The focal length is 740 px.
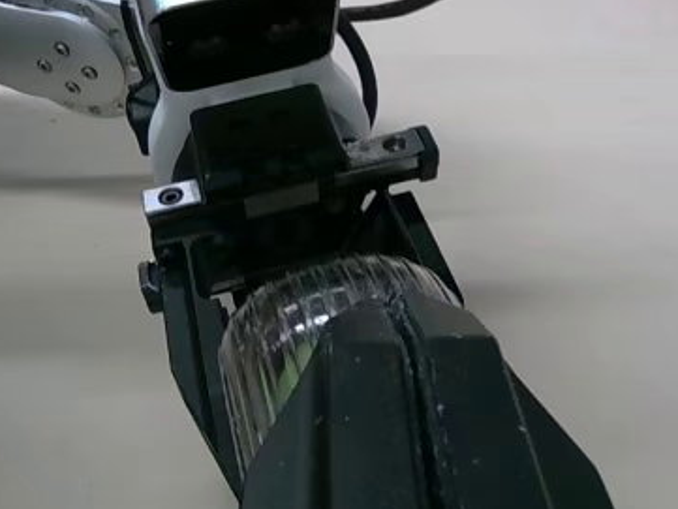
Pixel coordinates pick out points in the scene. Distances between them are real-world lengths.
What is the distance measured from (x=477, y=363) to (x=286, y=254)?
0.384 feet

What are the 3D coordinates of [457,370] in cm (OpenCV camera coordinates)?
(1.1, 1.1, 7.1)

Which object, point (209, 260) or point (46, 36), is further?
point (46, 36)

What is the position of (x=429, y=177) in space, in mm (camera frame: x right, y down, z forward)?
(23, -20, 188)

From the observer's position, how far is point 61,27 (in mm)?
243

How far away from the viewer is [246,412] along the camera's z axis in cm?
12.8

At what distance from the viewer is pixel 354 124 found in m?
0.199

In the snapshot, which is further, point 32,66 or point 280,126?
point 32,66

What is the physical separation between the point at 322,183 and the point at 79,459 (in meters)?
0.113

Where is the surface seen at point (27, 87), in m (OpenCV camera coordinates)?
(-0.115, -0.062, 0.267)

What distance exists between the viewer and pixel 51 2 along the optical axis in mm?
243

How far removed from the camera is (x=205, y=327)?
6.79 inches

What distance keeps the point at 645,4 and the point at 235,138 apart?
0.318 m

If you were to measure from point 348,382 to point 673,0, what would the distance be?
413mm

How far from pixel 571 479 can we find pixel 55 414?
0.648 feet

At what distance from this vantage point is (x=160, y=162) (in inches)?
7.86

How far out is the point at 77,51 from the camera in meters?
0.249

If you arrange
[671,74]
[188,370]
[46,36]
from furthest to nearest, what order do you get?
[671,74]
[46,36]
[188,370]

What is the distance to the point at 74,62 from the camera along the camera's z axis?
9.98 inches

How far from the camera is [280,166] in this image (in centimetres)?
17.1

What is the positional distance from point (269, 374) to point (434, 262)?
0.065m

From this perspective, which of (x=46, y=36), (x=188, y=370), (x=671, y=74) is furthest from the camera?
(x=671, y=74)
